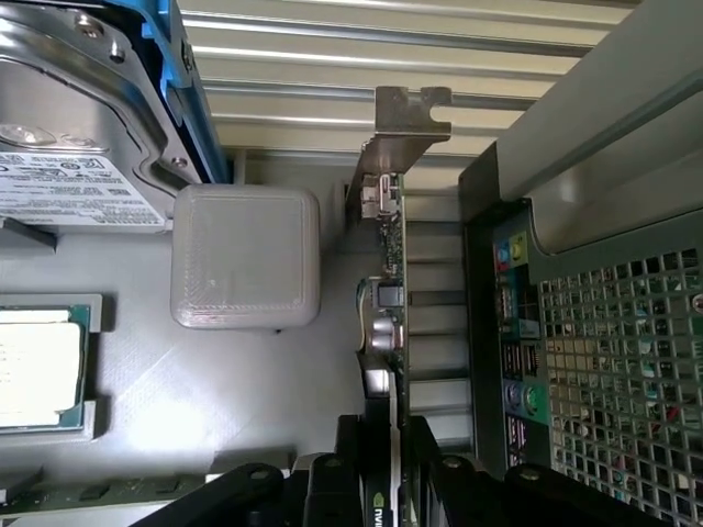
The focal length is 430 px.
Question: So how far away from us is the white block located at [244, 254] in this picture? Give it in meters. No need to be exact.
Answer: Roughly 0.08 meters

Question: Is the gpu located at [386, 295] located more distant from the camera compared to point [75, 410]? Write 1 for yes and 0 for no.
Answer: 0

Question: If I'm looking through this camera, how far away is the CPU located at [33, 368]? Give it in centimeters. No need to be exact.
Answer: Roughly 18 centimeters

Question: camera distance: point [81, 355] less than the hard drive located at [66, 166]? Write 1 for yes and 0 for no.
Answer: 0

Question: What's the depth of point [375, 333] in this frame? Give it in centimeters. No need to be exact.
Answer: Roughly 14 centimeters

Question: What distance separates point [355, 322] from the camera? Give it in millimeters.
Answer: Roughly 223 millimeters

